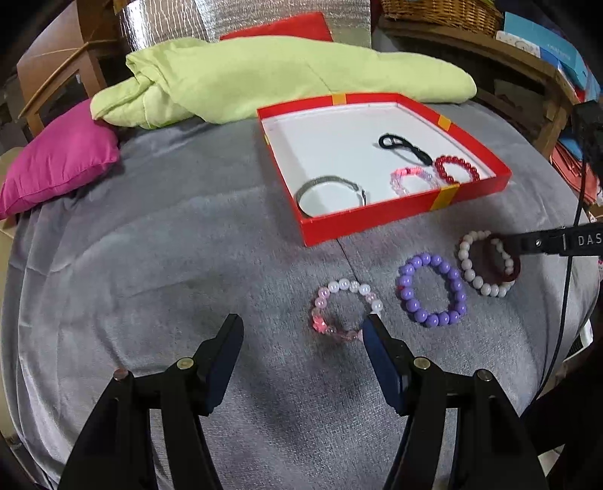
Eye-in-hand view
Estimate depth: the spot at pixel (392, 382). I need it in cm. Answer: About 7.2 cm.
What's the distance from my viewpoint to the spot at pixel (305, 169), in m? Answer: Approximately 0.237 m.
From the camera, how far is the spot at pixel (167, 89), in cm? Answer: 26.9 cm.
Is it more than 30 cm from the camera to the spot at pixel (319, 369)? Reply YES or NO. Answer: NO.
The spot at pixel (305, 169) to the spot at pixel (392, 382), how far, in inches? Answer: Just about 8.6 in.
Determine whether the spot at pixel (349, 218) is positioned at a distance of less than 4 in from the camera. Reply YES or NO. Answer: NO.
